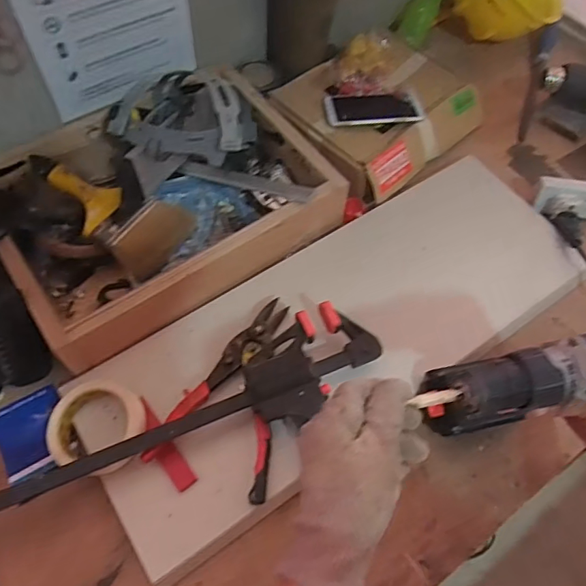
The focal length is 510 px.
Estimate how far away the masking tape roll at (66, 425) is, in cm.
55.6
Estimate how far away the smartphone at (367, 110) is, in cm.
76.6
